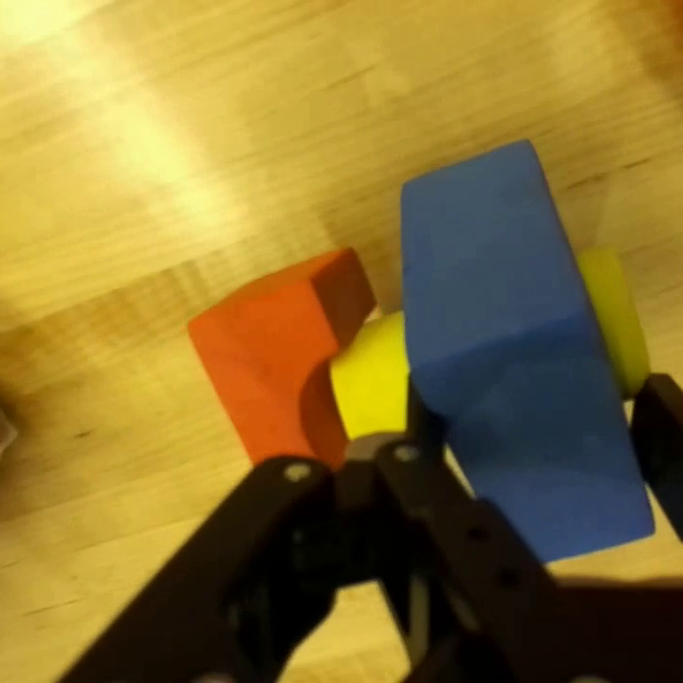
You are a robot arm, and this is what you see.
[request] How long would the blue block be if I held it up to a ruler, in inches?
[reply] 4.2 inches.
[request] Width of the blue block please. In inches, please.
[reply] 1.5 inches.
